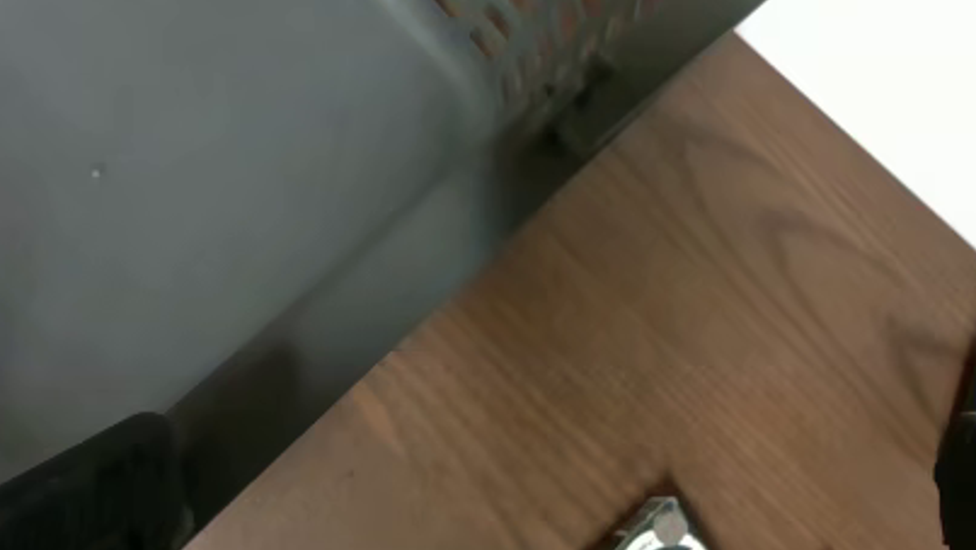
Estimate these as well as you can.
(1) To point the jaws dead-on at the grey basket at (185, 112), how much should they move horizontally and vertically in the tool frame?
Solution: Move 172 mm left and 60 mm down.
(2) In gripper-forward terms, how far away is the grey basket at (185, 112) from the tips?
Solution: I'd say 273 mm.
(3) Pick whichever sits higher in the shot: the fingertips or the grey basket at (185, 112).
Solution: In the shot, the grey basket at (185, 112) appears higher than the fingertips.
